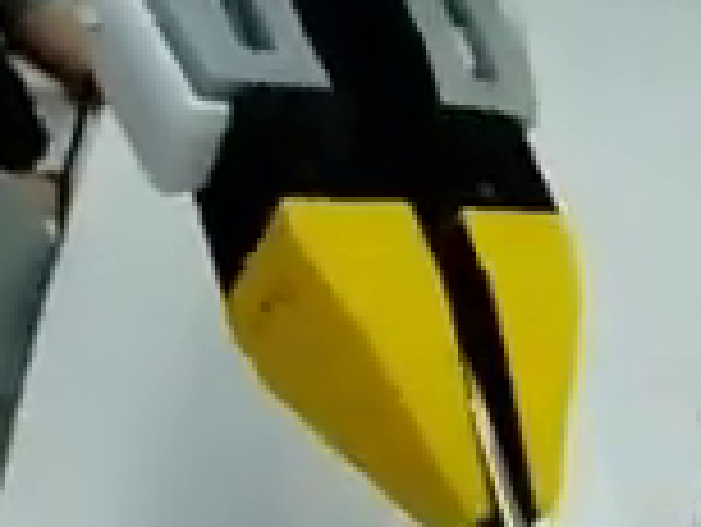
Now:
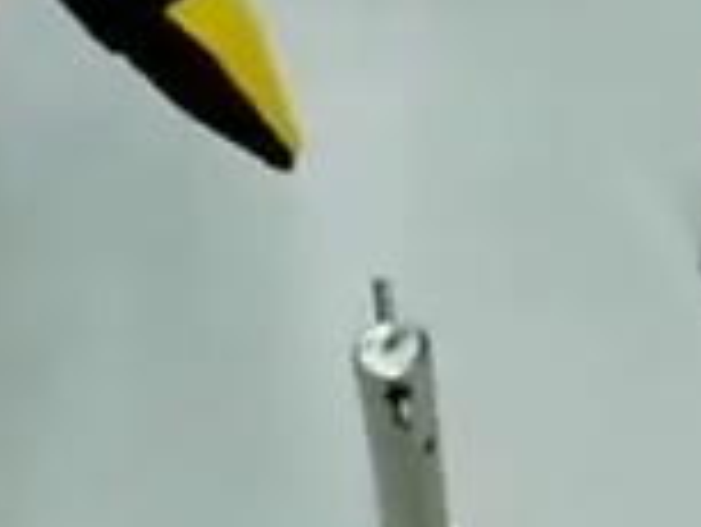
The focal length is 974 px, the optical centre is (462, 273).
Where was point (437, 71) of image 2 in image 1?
[610, 187]
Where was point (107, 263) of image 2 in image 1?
hidden
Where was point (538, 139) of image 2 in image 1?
out of view
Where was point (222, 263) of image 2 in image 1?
hidden
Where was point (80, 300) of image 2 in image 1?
hidden
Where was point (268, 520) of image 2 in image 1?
out of view
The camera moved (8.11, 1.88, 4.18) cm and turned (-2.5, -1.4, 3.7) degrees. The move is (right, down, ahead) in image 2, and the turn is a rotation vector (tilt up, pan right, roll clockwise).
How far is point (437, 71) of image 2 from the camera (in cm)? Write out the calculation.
Match in image 1: (610, 187)
Lens distortion: small
With the camera's turn undone = (610, 187) rotated by (2.5, 1.4, -3.7) degrees = (628, 133)
Disparity in x = 628 - 437 = 191 px
Pixels from centre = 628 - 462 = 166 px
Depth = (focal length × move right - pixels from centre × move ahead) / disparity = (974 × 8.11 - 166 × 4.18) / 191 = (7899.14 - 693.88) / 191 = 7205.26 / 191 = 37.7 cm
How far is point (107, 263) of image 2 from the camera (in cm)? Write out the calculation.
Match in image 1: hidden, so can't triangulate
Depth by eye ≈ 28.9 cm
